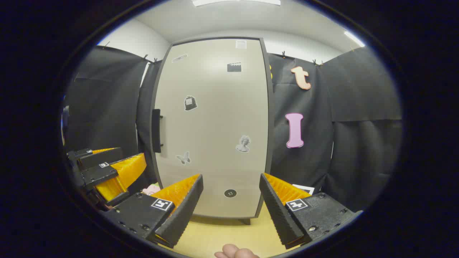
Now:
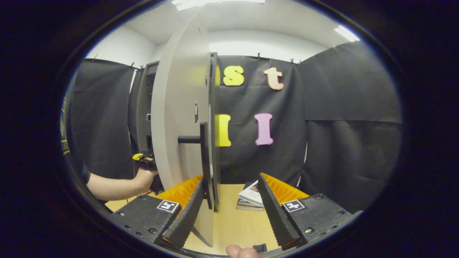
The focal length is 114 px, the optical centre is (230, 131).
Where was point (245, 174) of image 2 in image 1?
hidden
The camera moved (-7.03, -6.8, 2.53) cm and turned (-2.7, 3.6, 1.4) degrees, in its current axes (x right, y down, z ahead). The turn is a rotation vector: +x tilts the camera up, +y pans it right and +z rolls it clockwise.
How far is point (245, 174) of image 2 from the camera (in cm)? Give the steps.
Match in image 1: hidden, so can't triangulate
Depth by eye ~ 82.0 cm
